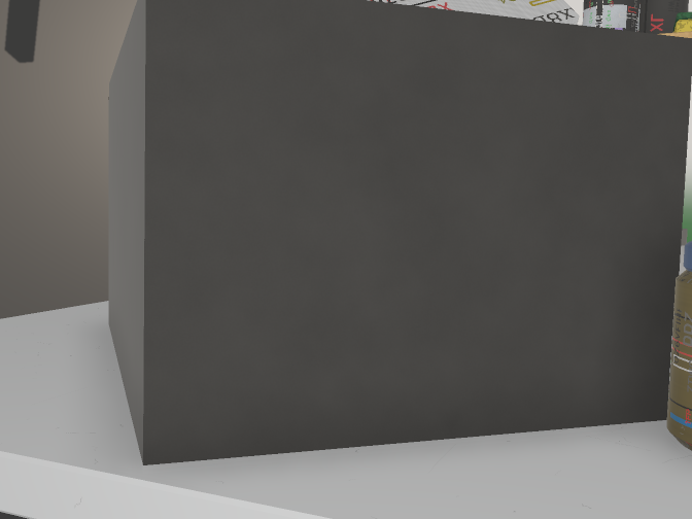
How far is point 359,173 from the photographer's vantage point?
0.385 m

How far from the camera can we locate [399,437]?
0.405m

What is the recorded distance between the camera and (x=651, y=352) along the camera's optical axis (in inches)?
17.80

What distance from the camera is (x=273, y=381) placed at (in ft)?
1.248

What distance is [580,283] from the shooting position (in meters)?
0.432

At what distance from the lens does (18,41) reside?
87.4 cm

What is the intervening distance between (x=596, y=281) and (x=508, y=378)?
74mm

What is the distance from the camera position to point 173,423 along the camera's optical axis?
0.367 m

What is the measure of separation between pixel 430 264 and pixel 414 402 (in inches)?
2.82

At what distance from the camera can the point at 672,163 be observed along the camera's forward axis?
17.53 inches

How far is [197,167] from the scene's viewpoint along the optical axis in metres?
0.360

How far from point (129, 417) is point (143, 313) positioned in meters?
0.105

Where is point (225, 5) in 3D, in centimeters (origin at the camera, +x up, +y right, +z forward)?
(11.5, -5.5, 35.7)

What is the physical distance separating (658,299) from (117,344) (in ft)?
1.215

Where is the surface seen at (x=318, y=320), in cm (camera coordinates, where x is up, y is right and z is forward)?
(-3.0, -1.3, 38.5)

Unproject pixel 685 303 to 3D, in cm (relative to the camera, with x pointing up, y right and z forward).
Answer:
(-2.2, 17.4, 40.1)

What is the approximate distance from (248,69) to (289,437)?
6.95 inches
